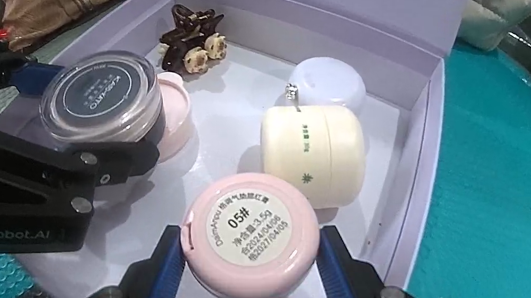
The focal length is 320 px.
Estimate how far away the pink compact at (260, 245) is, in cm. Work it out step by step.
Real span ≈ 4.6 cm
Edge pixels: (197, 198), (303, 278)
Apparent span = √((303 − 197)² + (278 − 198)²) = 133 px
Distance from the camera = focal length × real span / apparent span = 320 × 4.6 / 133 = 11.1 cm
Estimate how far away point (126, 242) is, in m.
0.166
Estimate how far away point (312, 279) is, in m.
0.156
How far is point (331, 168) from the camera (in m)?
0.139
